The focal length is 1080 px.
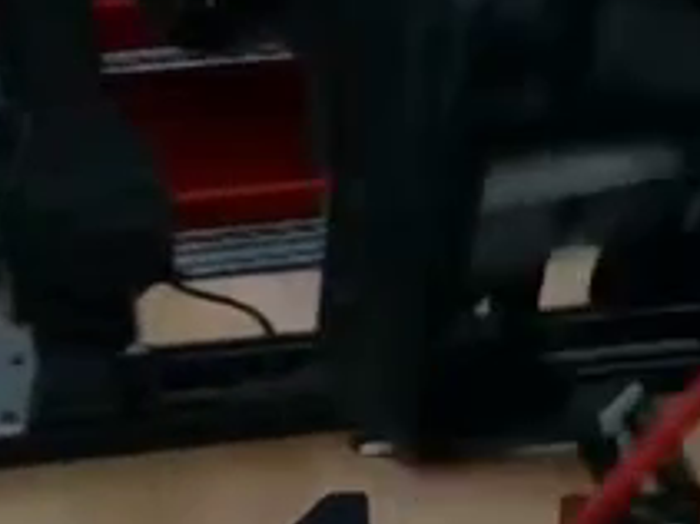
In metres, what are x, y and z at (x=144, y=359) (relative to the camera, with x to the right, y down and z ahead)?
(-0.110, 0.053, 0.574)

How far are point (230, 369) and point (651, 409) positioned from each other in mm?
228

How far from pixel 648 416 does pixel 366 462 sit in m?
0.15

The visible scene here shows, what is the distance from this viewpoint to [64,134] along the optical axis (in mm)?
480

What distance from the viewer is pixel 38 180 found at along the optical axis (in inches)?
18.62

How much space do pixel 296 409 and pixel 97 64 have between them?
0.20m

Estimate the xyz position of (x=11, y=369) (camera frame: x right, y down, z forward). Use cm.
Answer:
(-18.4, 5.9, 58.6)

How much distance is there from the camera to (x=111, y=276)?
510 millimetres

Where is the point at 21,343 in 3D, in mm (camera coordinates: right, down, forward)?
(-186, 47, 609)

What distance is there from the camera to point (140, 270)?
20.28 inches

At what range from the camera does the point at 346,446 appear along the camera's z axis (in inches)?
22.04

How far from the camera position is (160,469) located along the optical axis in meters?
0.55

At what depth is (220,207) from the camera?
1942mm

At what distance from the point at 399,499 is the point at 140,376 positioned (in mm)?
154

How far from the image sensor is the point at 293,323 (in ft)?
2.11

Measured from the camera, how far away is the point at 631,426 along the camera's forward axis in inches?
21.54

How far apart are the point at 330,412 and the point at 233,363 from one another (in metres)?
0.07
